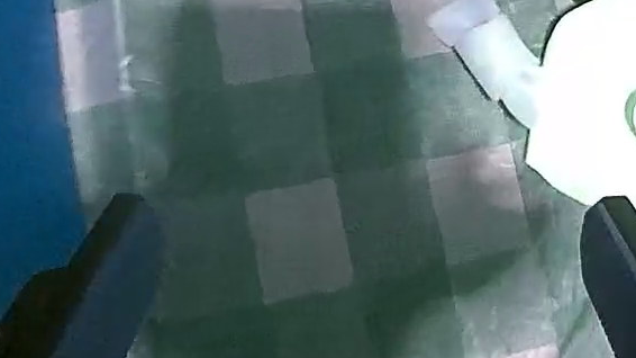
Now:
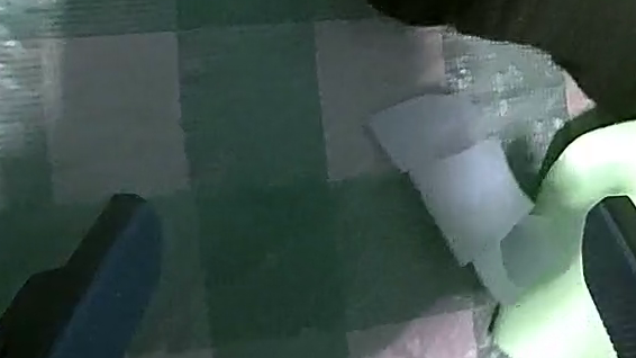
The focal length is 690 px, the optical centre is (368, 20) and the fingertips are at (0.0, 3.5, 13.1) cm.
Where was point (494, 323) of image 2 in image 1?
[527, 151]
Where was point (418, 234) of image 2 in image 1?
[465, 90]
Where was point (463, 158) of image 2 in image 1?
[487, 30]
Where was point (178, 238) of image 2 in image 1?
[305, 104]
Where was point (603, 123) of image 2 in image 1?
[577, 5]
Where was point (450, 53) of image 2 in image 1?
out of view
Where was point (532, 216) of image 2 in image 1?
[539, 68]
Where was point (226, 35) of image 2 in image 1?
out of view
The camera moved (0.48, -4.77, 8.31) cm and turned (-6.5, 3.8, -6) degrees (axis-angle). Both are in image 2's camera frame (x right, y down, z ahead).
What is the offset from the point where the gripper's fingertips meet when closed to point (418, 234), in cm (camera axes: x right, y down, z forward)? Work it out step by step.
Same point in image 1: (465, 90)
Lens distortion: small
Corrected for the turn = (465, 90) rotated by (6.5, -3.8, 6) degrees = (415, 19)
Parallax in y = 19 - 234 = -215 px
Pixels from centre = 19 - 20 = -1 px
Depth = (focal length · move down - pixels from centre · move ahead) / parallax = (690 · (-4.77) - (-1) · 8.31) / (-215) = (-3291.3 - (-8.31)) / (-215) = -3282.99 / (-215) = 15.3 cm
Right of the camera ≈ 1.2 cm
Down from the camera ≈ 4.9 cm
From the fingertips = (right, down, depth) - fingertips = (1.2, 4.9, 15.3) - (0.0, 3.5, 13.1) = (1.2, 1.4, 2.2) cm
Is that point where the fingertips would close? no
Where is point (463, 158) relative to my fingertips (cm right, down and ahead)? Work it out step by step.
Same point in image 1: (487, 30)
Lens distortion: small
Corrected for the turn = (487, 30) rotated by (6.5, -3.8, 6) degrees = (443, -38)
Parallax in y = -38 - 158 = -196 px
Pixels from centre = -38 - 20 = -58 px
Depth = (focal length · move down - pixels from centre · move ahead) / parallax = (690 · (-4.77) - (-58) · 8.31) / (-196) = (-3291.3 - (-481.98)) / (-196) = -2809.32 / (-196) = 14.3 cm
Right of the camera = (x - centre x) · depth / focal length = (463 - 368) · 14.3 / 690 = 2.0 cm
Down from the camera = (y - centre y) · depth / focal length = (158 - 20) · 14.3 / 690 = 2.9 cm
From the fingertips = (right, down, depth) - fingertips = (2.0, 2.9, 14.3) - (0.0, 3.5, 13.1) = (2.0, -0.6, 1.2) cm
Is that point where the fingertips would close? maybe
